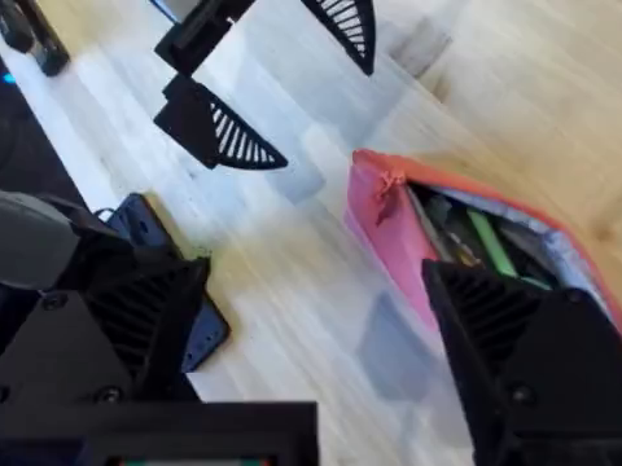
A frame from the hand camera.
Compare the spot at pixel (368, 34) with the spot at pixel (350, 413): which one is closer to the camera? the spot at pixel (368, 34)
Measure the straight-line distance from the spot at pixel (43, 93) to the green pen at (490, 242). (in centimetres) 60 cm
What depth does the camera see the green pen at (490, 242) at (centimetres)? 34 cm
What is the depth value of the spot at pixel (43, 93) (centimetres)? 64 cm
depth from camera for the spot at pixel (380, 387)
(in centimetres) 40 cm
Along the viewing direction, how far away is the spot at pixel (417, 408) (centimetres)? 38 cm
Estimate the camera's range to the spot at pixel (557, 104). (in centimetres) 37 cm
